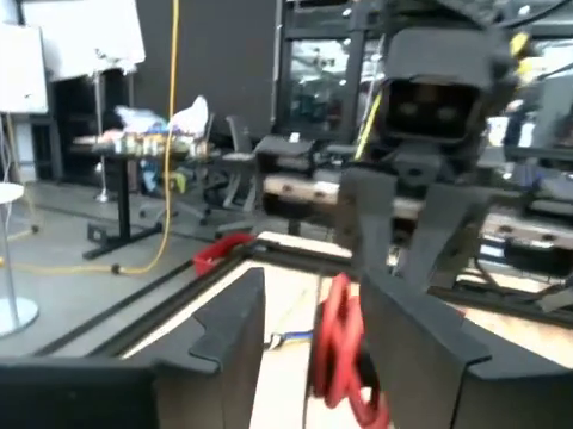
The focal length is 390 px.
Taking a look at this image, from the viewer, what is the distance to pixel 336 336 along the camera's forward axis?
0.467 feet

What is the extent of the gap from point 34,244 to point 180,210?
52.13 inches

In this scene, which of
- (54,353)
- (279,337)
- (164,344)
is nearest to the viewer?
(164,344)

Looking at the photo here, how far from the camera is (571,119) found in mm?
3323

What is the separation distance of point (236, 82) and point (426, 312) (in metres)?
3.87

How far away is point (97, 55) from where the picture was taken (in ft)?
12.75

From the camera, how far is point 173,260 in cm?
280.5

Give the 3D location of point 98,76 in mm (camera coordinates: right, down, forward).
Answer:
(-1969, -1443, 3938)

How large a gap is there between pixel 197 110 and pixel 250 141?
92.0cm

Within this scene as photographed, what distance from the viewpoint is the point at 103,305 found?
210.9 centimetres

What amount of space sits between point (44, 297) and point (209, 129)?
2.09 meters

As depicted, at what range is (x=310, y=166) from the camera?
9.08 inches

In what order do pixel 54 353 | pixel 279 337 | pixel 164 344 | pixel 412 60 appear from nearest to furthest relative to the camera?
pixel 164 344 < pixel 412 60 < pixel 279 337 < pixel 54 353

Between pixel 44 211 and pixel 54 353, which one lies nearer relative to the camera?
pixel 54 353

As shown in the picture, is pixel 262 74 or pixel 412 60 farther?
pixel 262 74

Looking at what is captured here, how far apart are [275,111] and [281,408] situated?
3.53m

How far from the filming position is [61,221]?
3.49 metres

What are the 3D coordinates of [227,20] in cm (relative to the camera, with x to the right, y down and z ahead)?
(-55.4, -180.6, 357.2)

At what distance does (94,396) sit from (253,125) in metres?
3.84

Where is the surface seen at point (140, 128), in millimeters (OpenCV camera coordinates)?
(-970, -573, 2512)

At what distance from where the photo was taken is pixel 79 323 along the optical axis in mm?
1919

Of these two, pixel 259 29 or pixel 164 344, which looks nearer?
pixel 164 344

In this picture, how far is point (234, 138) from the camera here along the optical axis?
2923mm
